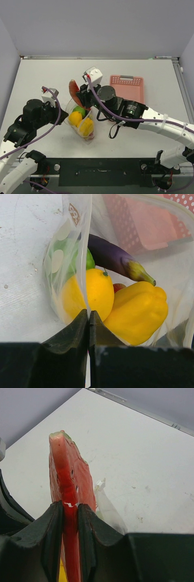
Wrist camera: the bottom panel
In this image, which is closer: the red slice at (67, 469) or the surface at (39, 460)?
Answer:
red slice at (67, 469)
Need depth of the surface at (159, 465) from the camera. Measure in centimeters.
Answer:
56.9
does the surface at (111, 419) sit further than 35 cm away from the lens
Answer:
Yes.
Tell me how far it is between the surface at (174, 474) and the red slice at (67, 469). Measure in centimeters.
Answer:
50.5
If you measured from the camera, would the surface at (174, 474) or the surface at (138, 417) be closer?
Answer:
surface at (174, 474)
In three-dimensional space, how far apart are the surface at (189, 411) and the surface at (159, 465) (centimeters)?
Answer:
21.7
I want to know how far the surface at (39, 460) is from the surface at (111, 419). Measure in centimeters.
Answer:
31.4
